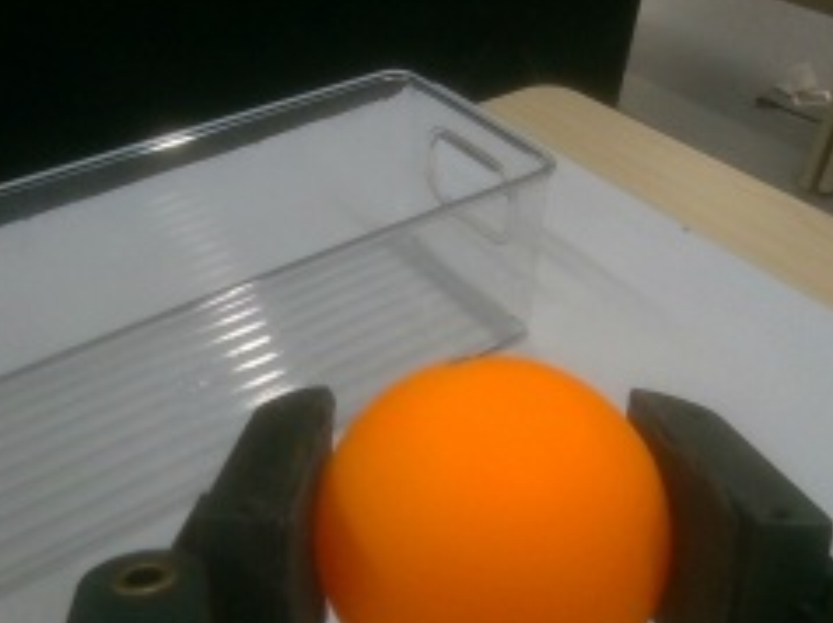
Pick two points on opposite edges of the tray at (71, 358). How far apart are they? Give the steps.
Physical size ~ 12.2 cm
Opposite edges: (56, 168), (159, 517)
Size in pixels = sqrt((159 - 56)**2 + (517 - 168)**2) = 364 px
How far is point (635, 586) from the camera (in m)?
0.071
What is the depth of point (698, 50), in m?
2.199
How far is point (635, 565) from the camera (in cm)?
7.1
